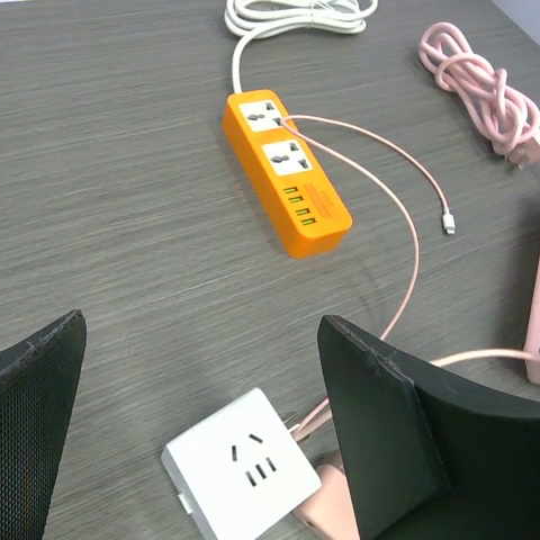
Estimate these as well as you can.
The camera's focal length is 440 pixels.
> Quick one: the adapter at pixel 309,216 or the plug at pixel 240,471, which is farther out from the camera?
The adapter is the farther one.
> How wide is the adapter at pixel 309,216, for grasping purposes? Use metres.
0.056 m, roughly.
